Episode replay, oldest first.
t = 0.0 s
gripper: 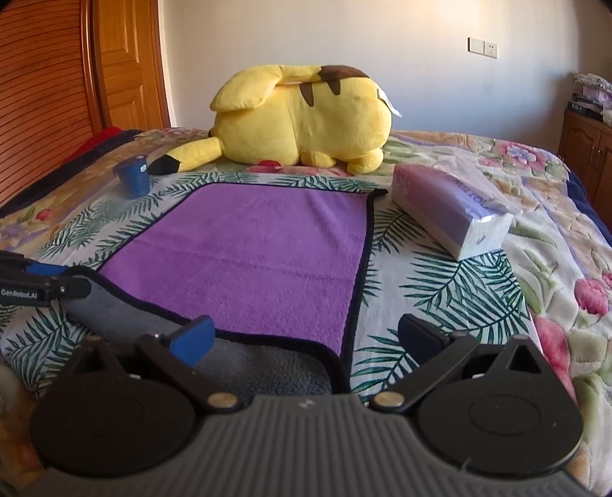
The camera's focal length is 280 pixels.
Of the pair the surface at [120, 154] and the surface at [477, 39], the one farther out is the surface at [477, 39].
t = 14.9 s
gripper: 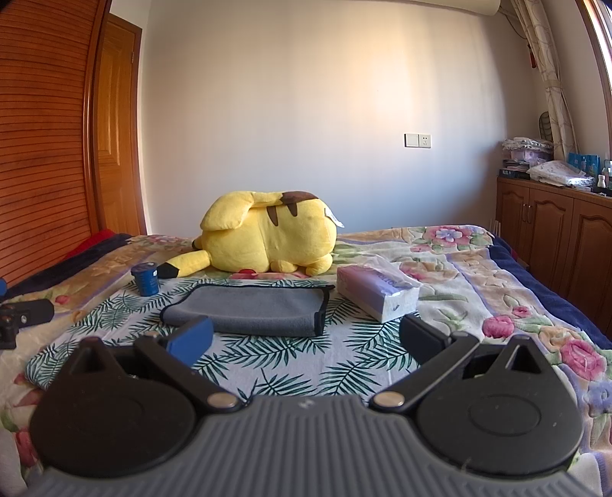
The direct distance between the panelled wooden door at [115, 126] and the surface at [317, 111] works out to 133.1 centimeters.
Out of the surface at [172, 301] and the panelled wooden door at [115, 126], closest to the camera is the surface at [172, 301].
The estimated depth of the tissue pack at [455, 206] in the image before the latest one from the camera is 26.4 centimeters.
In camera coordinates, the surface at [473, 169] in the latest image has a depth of 152.4 centimeters.
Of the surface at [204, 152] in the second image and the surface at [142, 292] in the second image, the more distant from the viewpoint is the surface at [204, 152] in the second image.
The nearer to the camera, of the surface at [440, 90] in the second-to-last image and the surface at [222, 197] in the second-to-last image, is the surface at [222, 197] in the second-to-last image.
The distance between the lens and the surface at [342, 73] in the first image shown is 47.6 centimeters.
